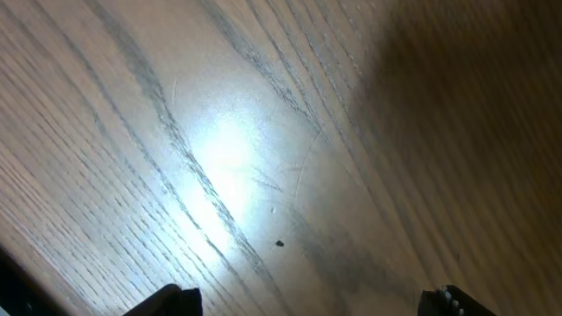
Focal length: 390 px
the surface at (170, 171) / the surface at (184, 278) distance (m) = 0.07
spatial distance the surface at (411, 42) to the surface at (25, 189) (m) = 0.22
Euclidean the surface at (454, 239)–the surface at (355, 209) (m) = 0.05
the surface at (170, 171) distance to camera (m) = 0.21
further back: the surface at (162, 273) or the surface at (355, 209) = surface at (162, 273)
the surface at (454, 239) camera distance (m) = 0.19
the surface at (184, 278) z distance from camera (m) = 0.22
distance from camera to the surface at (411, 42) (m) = 0.17
